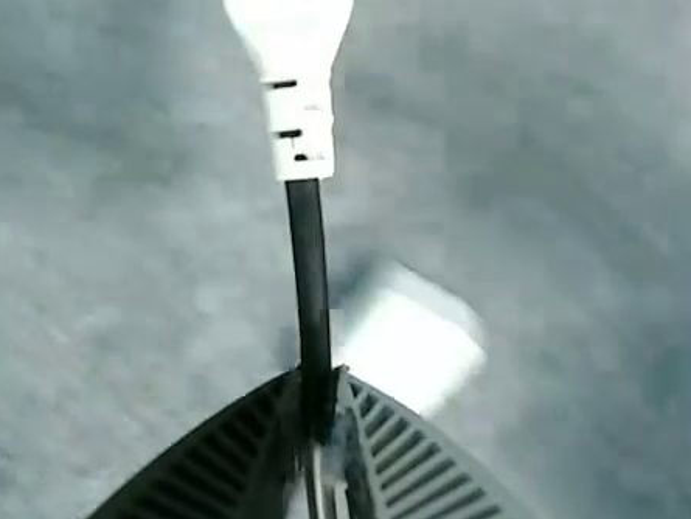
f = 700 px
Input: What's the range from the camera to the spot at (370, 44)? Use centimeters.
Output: 19.3 cm.
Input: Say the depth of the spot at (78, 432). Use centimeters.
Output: 24.1 cm.
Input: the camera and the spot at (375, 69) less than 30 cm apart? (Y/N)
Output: Y.
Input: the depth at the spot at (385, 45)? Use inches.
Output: 7.6 in.
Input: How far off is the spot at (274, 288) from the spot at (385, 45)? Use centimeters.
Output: 7.8 cm.
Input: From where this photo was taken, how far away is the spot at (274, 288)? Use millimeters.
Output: 217 mm.
